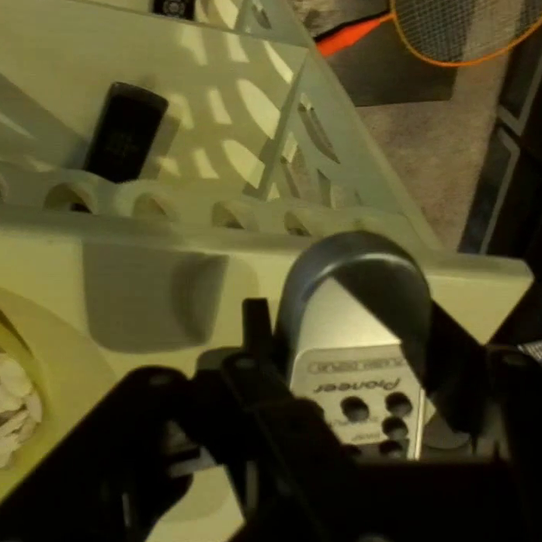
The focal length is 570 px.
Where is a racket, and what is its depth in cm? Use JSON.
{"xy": [460, 23], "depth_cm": 95.6}
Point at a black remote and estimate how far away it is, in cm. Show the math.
Position in the image: (136, 107)
Opposite edges: (98, 123), (152, 144)
Apparent size = √((152 - 98)² + (144 - 123)²) = 58 px
True size ≈ 5.2 cm
Depth = focal length × true size / apparent size = 570 × 5.2 / 58 = 51.1 cm
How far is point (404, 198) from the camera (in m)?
0.343
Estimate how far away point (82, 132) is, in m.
0.550
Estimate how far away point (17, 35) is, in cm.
48.3
